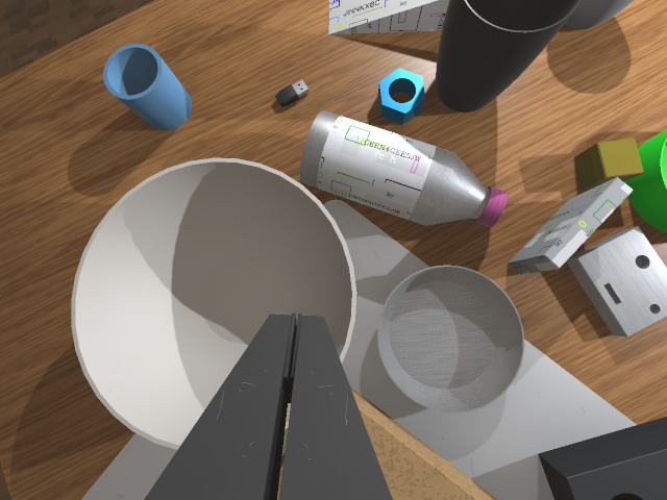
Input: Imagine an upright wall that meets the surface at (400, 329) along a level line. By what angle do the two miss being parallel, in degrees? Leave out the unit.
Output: 90
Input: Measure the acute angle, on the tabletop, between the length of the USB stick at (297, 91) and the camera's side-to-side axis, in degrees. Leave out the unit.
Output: 31
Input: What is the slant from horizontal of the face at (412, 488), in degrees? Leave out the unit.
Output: 0
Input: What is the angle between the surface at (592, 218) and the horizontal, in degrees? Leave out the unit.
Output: 0
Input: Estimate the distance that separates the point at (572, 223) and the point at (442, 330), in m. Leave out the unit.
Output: 0.13
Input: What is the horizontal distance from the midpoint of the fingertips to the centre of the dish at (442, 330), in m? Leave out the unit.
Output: 0.09
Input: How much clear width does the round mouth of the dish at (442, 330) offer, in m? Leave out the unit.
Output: 0.11
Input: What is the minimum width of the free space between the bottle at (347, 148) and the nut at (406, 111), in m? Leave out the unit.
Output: 0.03
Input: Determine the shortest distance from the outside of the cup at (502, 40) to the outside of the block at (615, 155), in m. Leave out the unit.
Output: 0.08
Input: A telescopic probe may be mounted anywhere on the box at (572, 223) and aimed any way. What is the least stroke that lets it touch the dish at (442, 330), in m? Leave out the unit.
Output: 0.03
